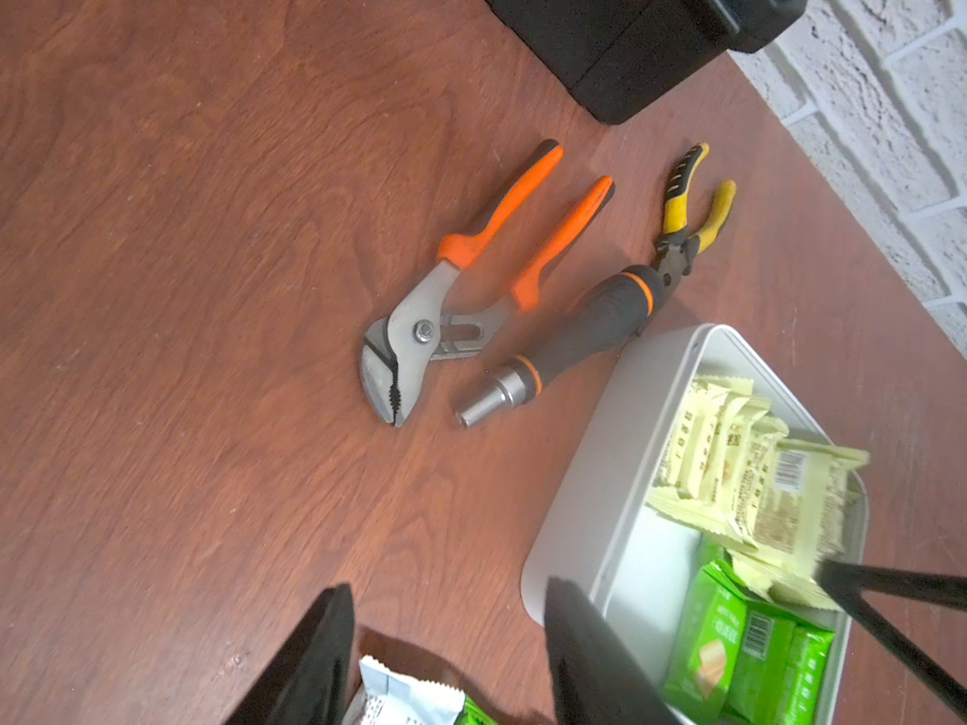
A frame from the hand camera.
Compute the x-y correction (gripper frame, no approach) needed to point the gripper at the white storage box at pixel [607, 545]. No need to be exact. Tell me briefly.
You'd move 71 mm to the right and 76 mm down.

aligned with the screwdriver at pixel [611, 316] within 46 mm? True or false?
False.

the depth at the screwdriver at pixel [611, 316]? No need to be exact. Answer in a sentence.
The photo places the screwdriver at pixel [611, 316] at a depth of 241 mm.

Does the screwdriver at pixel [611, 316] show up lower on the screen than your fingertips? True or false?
False.

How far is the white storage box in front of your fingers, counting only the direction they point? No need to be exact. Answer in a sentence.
Depth-wise, along the approach, the white storage box lies in front of the fingers by 76 mm.

